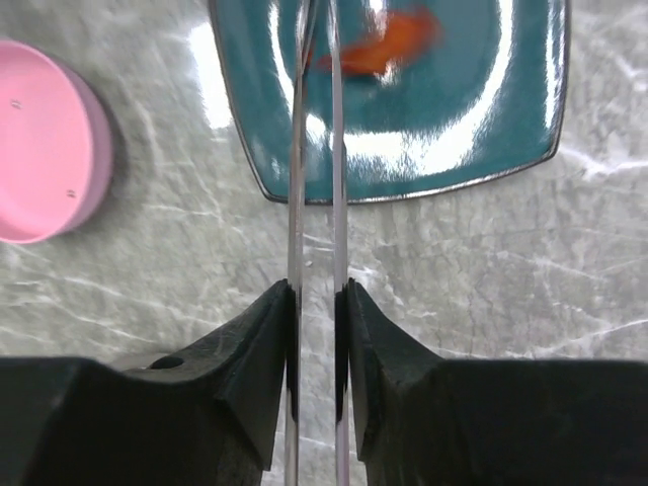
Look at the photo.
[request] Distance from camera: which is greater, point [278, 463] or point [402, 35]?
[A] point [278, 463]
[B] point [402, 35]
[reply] A
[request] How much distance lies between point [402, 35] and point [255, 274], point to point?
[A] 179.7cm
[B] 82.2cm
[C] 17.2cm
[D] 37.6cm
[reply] C
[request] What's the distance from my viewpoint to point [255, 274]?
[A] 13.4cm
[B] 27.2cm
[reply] B
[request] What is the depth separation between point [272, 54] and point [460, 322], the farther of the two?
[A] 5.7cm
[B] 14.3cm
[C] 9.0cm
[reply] A
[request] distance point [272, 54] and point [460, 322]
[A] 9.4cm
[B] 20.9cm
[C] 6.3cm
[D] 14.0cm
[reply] B
